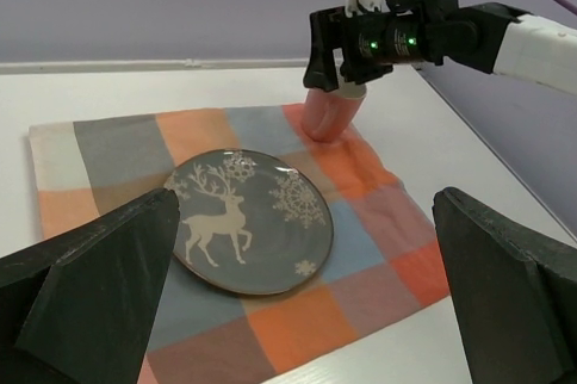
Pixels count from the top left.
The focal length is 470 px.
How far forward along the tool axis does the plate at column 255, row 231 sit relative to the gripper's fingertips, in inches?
7.4 inches
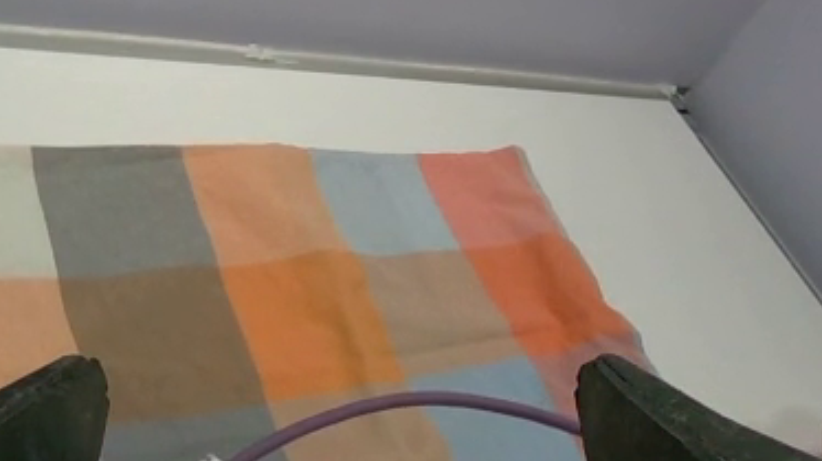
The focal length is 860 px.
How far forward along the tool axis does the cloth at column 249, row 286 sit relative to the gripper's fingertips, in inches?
10.4 inches
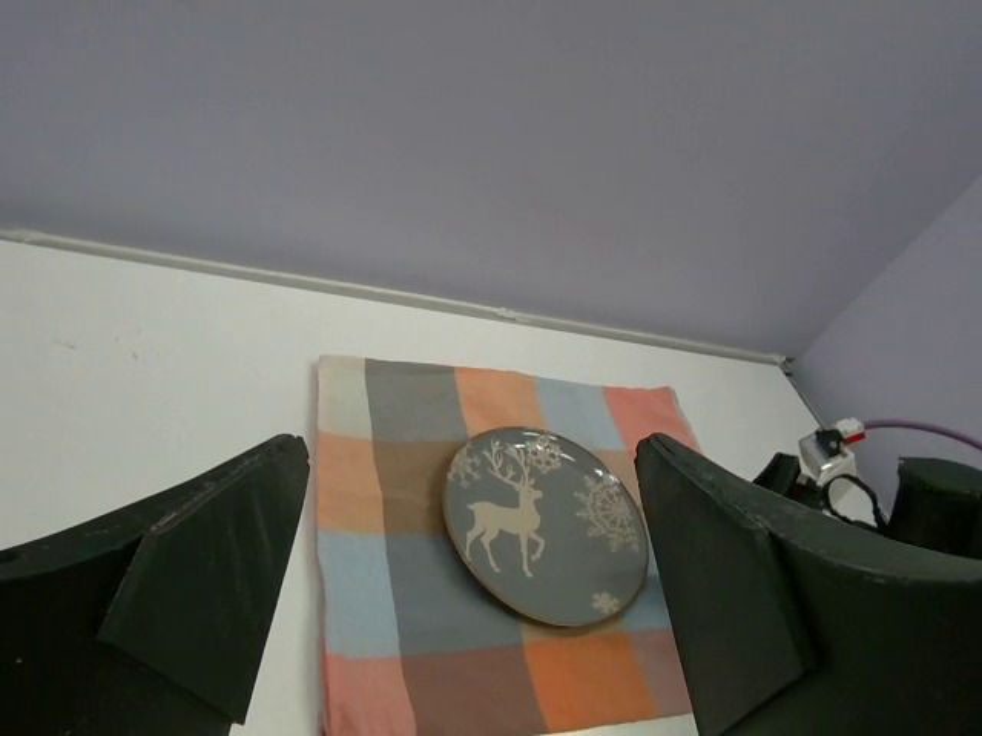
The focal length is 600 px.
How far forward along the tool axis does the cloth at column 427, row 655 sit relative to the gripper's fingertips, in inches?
1.6 inches
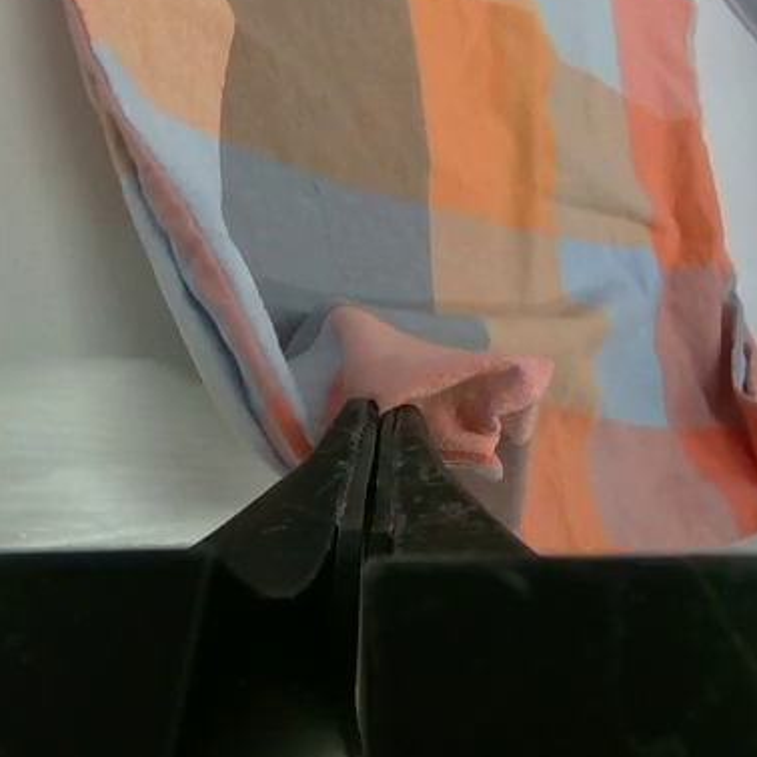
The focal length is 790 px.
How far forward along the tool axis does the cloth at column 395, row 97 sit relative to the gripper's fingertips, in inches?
6.8 inches
